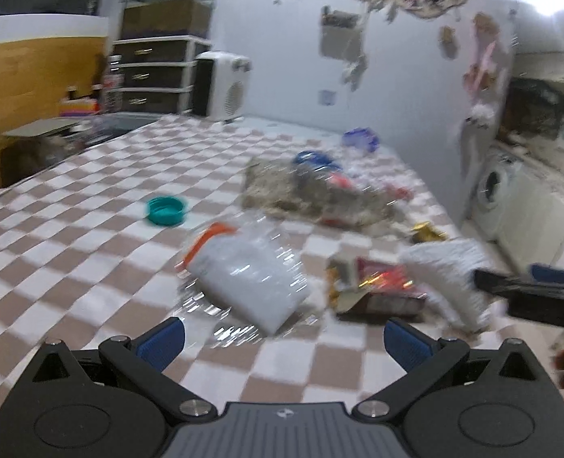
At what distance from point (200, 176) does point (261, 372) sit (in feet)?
1.21

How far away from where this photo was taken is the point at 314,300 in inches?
10.47

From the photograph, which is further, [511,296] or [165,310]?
[165,310]

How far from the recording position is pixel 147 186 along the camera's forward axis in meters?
0.42

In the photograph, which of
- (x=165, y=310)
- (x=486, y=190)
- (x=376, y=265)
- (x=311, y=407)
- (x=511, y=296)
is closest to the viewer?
(x=311, y=407)

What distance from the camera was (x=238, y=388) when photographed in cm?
17.5

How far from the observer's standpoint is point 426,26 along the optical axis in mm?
823

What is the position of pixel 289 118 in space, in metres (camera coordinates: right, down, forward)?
(0.027, -0.421, 1.099)

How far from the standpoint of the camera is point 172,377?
172mm

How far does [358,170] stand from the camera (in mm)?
493

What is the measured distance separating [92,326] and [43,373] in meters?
0.15

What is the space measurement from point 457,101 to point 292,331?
1.11 metres

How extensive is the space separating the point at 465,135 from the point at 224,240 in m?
1.11

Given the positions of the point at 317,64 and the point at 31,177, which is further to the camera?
the point at 317,64

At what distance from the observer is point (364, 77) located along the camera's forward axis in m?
0.97

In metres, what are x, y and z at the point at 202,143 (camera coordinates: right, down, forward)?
(-0.183, -0.199, 0.666)

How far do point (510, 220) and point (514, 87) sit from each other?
145.3 cm

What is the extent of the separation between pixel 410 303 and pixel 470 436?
9.08 inches

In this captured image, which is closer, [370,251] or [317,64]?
[370,251]

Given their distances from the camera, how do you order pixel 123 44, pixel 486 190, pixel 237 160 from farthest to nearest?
1. pixel 486 190
2. pixel 123 44
3. pixel 237 160

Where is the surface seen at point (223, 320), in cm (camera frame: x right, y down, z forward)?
(-4.6, 7.1, 22.7)

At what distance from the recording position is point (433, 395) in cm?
5.8

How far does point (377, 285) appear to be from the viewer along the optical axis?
0.850 ft
